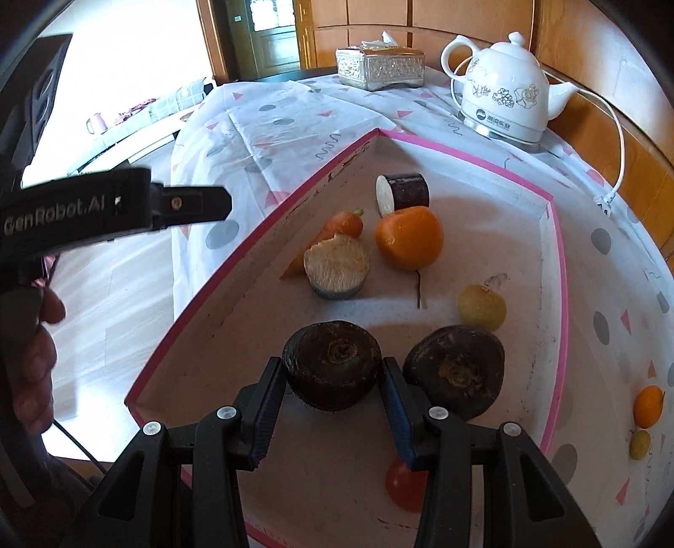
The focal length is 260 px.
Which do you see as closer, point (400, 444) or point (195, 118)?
point (400, 444)

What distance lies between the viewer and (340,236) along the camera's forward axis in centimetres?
13.6

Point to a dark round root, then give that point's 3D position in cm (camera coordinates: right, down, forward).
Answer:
(333, 363), at (0.1, 2.9, 10.5)

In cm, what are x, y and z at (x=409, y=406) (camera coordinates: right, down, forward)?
(2.6, 3.7, 7.8)

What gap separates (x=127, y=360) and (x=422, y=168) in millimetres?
1004

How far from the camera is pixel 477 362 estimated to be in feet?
0.314

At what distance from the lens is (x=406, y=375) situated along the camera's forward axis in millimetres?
111

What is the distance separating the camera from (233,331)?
14.2cm

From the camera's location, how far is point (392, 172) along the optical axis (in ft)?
0.711

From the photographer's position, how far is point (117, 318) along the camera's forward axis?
2.545 feet

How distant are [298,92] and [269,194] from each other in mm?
380

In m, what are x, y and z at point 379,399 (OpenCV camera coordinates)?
(0.024, 0.052, 0.119)

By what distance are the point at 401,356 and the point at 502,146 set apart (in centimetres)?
33.1

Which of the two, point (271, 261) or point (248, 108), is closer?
point (271, 261)

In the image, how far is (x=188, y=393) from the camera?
0.405 feet

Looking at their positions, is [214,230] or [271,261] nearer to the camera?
[271,261]

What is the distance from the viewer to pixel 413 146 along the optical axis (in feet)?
0.693

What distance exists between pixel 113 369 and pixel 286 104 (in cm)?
98.9
